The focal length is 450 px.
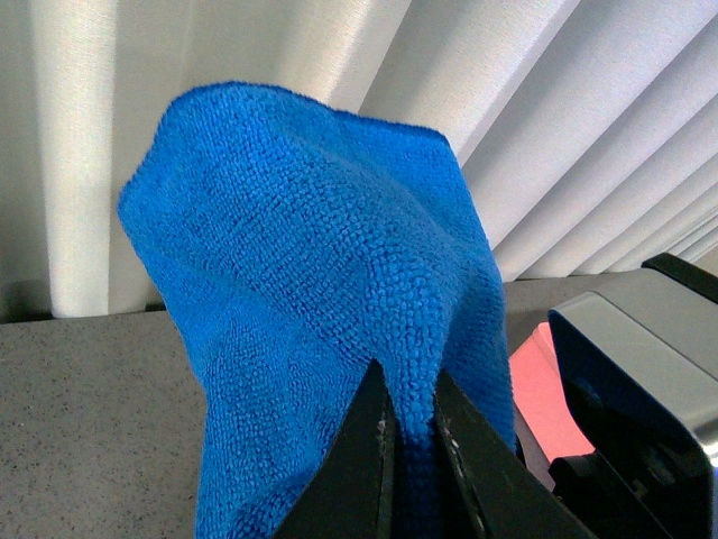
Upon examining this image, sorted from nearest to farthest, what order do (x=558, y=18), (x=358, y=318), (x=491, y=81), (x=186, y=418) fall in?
(x=358, y=318) < (x=558, y=18) < (x=491, y=81) < (x=186, y=418)

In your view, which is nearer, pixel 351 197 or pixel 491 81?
pixel 351 197

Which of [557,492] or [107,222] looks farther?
[107,222]

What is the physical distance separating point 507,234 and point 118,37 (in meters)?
0.56

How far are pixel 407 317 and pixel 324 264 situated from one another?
2.5 cm

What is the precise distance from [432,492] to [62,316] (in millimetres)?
486

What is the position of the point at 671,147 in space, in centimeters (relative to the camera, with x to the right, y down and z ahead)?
(43.5, -17.9, 61.6)

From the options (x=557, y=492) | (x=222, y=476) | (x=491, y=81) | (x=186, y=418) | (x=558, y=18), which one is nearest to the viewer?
(x=222, y=476)

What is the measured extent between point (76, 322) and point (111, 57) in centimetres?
28.9

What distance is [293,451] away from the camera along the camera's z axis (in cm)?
11.2

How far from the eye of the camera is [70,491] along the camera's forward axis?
13.81 inches

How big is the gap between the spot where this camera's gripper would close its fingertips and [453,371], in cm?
1.5

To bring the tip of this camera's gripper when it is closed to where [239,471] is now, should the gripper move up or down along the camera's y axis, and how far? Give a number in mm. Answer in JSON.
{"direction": "down", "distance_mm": 29}

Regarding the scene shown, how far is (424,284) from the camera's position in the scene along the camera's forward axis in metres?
0.09

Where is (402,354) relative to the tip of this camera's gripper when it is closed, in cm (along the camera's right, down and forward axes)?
(-0.1, -0.7, -2.0)

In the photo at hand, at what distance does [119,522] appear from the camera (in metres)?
0.35

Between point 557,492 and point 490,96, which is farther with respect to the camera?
point 490,96

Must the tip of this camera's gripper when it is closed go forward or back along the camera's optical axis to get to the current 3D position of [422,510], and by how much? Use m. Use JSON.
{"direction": "back", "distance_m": 0.026}

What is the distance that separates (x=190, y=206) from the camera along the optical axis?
0.390 feet

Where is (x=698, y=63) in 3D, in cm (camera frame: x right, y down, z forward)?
(36.8, -23.0, 48.1)

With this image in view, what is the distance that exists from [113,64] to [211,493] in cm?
25.9

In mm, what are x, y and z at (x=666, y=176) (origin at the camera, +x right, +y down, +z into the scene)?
(456, -147, 654)

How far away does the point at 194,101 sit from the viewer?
110mm

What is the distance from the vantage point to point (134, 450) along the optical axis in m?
0.39

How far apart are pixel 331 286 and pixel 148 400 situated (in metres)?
0.40

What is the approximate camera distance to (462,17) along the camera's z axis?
0.36 m

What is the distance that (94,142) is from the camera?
0.30 m
